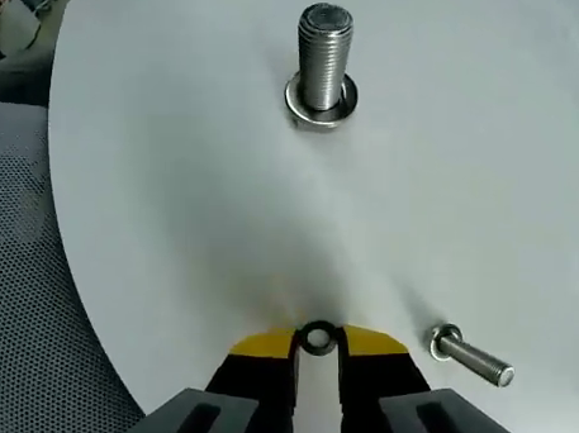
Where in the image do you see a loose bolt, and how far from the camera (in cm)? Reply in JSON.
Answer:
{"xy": [471, 357], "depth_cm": 8.1}

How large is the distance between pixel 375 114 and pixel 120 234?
0.166m

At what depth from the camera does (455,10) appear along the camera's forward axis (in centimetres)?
14.9

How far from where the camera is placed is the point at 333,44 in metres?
0.081

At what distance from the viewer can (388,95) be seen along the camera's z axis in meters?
0.140

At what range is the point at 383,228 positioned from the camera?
5.14 inches

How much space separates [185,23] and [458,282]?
26.1 centimetres

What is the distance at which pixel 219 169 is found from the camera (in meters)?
0.140

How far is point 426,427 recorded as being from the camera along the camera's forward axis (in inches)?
1.62

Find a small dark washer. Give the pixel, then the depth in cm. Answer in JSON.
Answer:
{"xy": [318, 338], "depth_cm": 12.3}

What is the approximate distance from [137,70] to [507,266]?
28.7cm

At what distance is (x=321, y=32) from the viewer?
7.6 centimetres

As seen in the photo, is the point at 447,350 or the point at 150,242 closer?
the point at 447,350

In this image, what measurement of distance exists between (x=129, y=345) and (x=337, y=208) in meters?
0.149

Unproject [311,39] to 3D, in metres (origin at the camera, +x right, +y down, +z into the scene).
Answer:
(0.007, -0.063, 0.081)

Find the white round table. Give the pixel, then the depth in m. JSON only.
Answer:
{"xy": [516, 161], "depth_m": 0.130}

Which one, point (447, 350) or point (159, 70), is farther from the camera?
point (159, 70)

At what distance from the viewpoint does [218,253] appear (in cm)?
13.4

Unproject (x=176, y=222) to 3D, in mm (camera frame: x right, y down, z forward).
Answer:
(-62, 3, 138)

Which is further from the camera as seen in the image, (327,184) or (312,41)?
(327,184)

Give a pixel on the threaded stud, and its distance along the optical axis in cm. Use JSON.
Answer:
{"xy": [323, 50], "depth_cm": 8.4}
